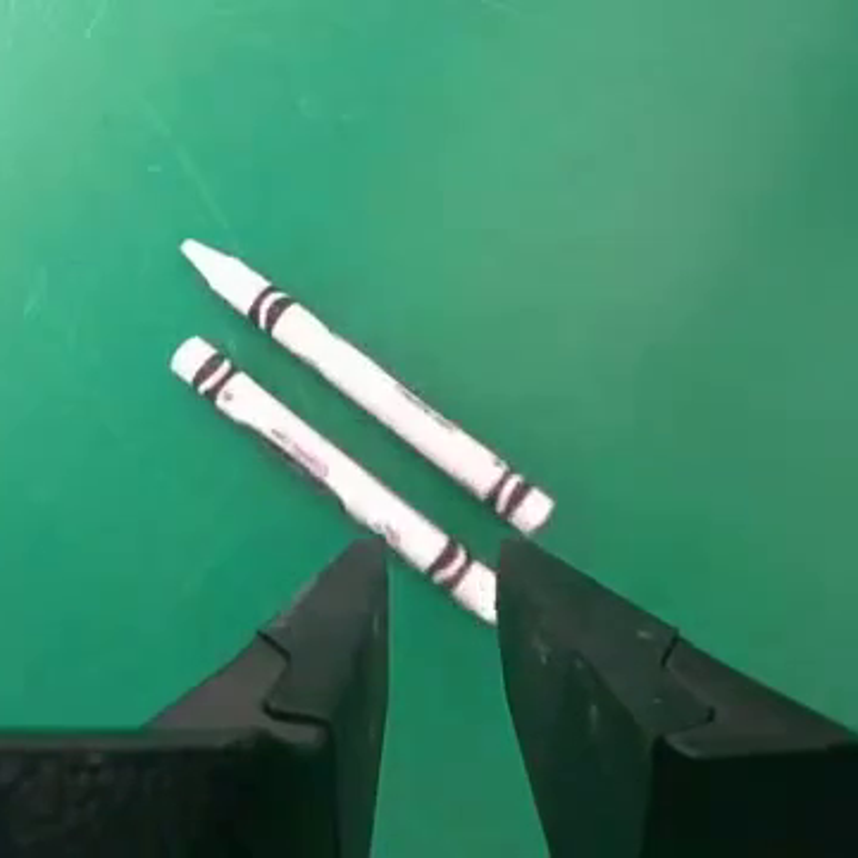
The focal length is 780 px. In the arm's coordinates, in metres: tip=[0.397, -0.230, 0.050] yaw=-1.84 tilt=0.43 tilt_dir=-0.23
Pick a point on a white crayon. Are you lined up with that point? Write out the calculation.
White crayon: pixel (470, 463)
Where the gripper would land: (429, 549)
Gap right in the image ~ 0.008 m
Gap up in the image ~ 0.017 m
Image right, in the arm's axes = (cos(yaw), sin(yaw)) = (cos(-1.84), sin(-1.84)) = (-0.266, -0.964)
Image up, in the arm's axes = (-sin(yaw), cos(yaw)) = (0.964, -0.266)
Move = gap right * image right + gap up * image up = 0.008 * (-0.266, -0.964) + 0.017 * (0.964, -0.266) = (0.014, -0.012) m
Target = tip + move = (0.397, -0.230) + (0.014, -0.012) = (0.411, -0.242) m
Length of the move = sqrt(0.014**2 + (-0.012)**2) = 0.018 m
Lined up (within 0.02 m)? 0.018 < 0.02, so yes
